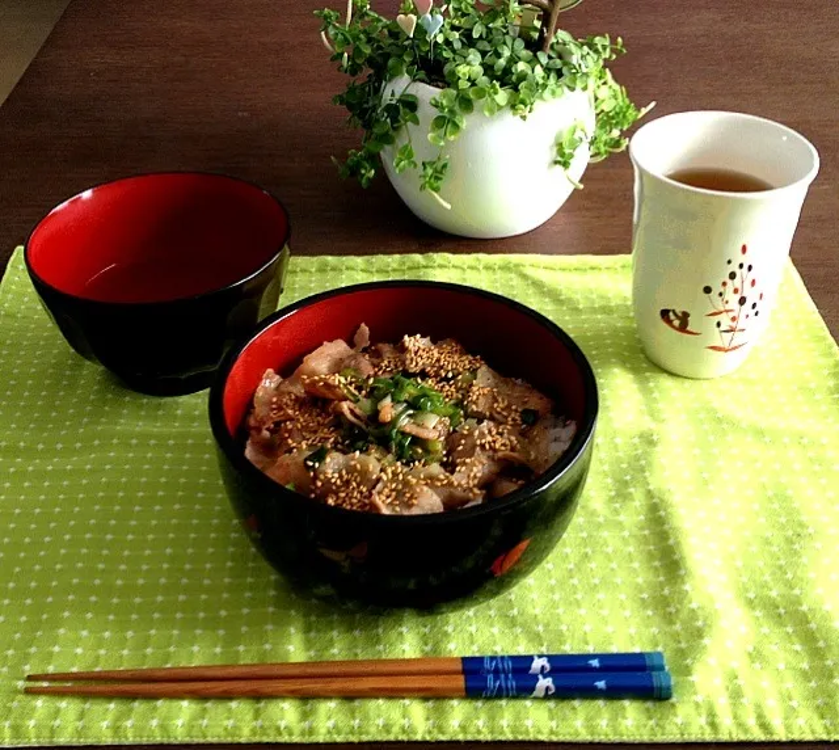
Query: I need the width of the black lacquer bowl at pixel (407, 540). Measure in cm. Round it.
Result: Approx. 13 cm
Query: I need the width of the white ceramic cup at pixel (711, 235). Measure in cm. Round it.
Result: Approx. 7 cm
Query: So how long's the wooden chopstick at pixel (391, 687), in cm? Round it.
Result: Approx. 23 cm
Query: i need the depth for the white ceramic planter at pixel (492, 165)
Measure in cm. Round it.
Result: Approx. 66 cm
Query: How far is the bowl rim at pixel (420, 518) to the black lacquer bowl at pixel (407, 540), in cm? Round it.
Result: Approx. 1 cm
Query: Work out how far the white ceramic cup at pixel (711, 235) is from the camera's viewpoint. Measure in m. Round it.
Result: Approx. 0.58 m
